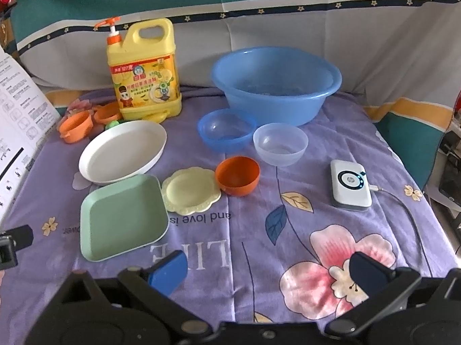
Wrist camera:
Find the distance between the green square plate at (123, 215) and the camera. Reply in plain English. -> Approximately 33.5 cm.
Work out which of the blue bowl at (277, 84) and the white round plate at (127, 150) is closer to the camera. Reply in plain English. -> Looks like the white round plate.
What's the minimum gripper opening that fits around the pale yellow scalloped dish? Reply in plain English. -> That'd be about 8.7 cm.
How far away from the viewer does the pale yellow scalloped dish sit? Reply in plain English. -> The depth is 37.4 cm.
If I drew a straight line from the white round plate at (127, 150) to the yellow detergent jug at (142, 65), how long would it be? Reply in plain English. -> That's roughly 17.8 cm.
